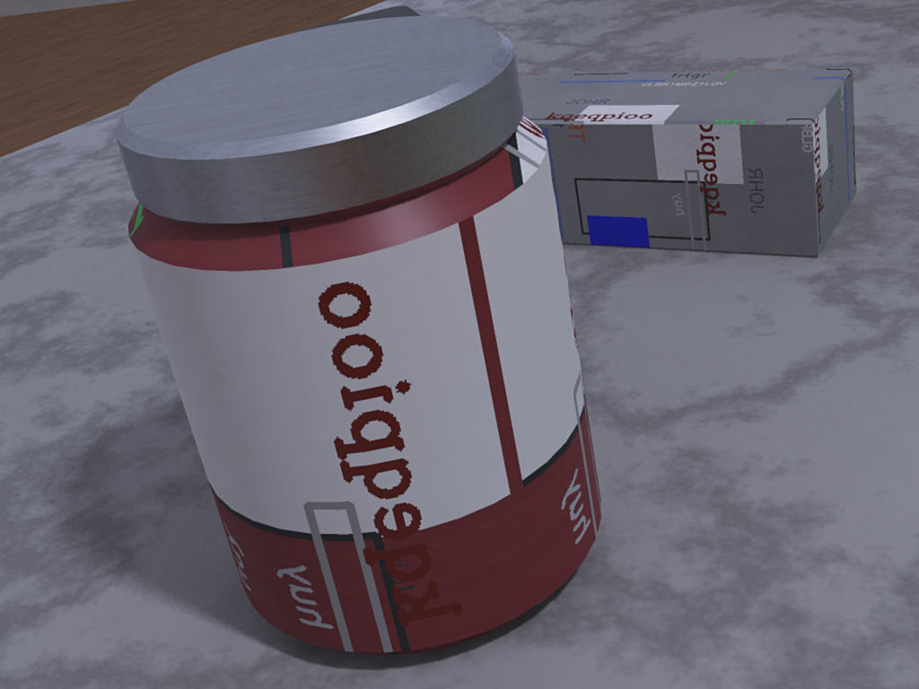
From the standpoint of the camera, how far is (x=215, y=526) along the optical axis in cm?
29.6

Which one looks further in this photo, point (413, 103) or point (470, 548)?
point (470, 548)

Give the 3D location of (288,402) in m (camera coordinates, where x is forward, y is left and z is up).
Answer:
(0.214, 0.029, -0.010)

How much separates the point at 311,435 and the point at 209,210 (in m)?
0.04

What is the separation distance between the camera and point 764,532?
259 mm

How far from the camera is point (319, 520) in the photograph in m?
0.23

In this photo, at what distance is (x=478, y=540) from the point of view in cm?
23.0

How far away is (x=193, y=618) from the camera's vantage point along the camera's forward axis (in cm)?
26.7

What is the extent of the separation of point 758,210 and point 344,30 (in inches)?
6.29

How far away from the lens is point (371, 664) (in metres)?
0.24

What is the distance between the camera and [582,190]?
1.276ft

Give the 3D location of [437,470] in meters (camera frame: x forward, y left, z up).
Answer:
(0.220, 0.004, -0.022)

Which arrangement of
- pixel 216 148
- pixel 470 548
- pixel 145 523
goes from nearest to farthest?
pixel 216 148 < pixel 470 548 < pixel 145 523

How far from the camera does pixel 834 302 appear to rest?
0.34 meters

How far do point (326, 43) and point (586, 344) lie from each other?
130 millimetres

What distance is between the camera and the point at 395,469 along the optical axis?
219mm

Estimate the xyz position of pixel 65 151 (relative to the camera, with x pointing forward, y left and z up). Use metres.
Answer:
(0.599, 0.187, 0.092)

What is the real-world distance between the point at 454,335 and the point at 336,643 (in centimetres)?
6.9

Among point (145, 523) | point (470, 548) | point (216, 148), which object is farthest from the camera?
point (145, 523)

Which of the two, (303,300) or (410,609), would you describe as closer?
(303,300)

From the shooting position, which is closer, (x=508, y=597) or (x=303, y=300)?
(x=303, y=300)

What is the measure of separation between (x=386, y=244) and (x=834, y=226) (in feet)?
0.70

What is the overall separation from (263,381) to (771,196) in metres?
0.20
